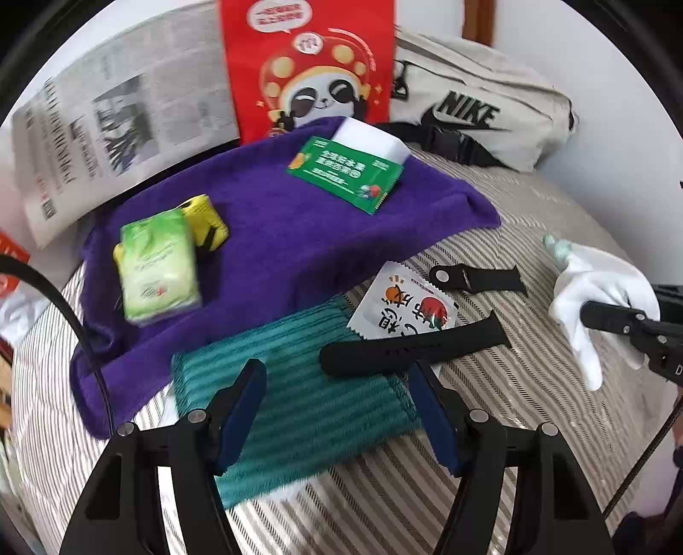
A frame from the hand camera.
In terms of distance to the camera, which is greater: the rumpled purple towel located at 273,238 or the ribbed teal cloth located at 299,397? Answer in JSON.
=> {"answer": "rumpled purple towel"}
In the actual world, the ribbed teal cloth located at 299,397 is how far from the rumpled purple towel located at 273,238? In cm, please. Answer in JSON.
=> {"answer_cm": 13.4}
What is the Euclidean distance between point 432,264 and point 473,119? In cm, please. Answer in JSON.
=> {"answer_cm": 27.3}
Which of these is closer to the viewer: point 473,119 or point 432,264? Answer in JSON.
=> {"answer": "point 432,264"}
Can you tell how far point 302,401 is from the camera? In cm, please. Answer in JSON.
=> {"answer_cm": 12.1}
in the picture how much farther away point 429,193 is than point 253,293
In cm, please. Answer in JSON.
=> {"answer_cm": 8.2}
